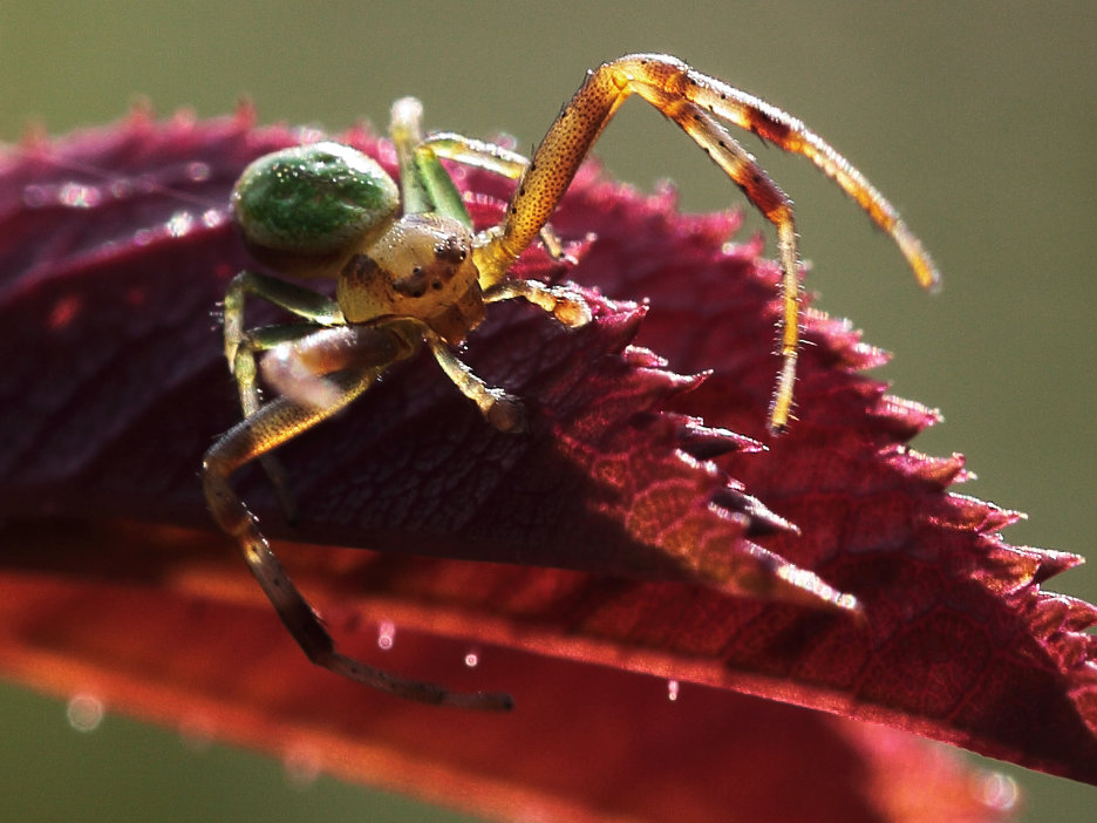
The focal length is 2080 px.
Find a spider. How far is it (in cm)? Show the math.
Position in the image: (449, 284)
Edges: (204, 458), (755, 99)
Size in pixels = sqrt((755 - 204)**2 + (458 - 99)**2) = 658 px
Real size ~ 1.1 cm
Depth = focal length * real size / size in pixels = 2080 * 1.1 / 658 = 3.5 cm
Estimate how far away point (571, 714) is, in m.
0.03
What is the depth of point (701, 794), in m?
0.03
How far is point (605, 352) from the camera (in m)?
0.03
